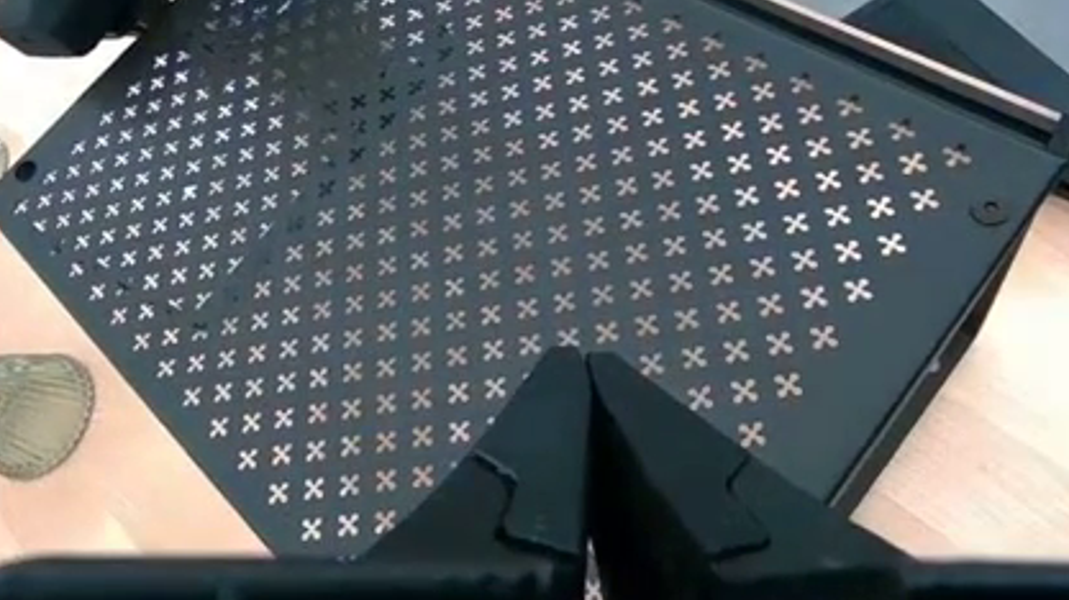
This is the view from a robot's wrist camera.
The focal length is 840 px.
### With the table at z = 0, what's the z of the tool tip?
25.0 cm

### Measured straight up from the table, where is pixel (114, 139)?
13.3 cm

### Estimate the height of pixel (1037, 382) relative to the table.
0.0 cm

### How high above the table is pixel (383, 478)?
13.5 cm

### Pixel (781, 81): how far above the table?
13.4 cm

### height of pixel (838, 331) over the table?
13.5 cm

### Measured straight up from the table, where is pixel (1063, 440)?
0.0 cm

